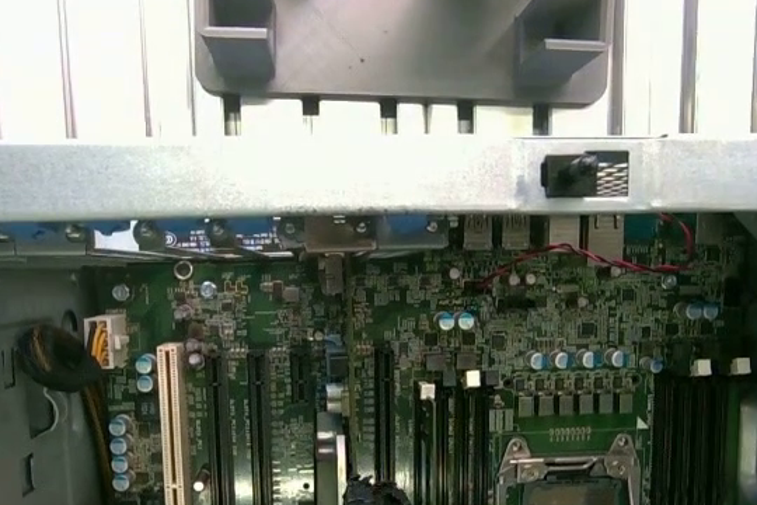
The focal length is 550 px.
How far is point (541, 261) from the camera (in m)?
0.271
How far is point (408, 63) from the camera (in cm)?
27.6
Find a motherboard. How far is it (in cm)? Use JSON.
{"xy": [467, 379], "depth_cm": 25.8}
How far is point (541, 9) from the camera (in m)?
0.251
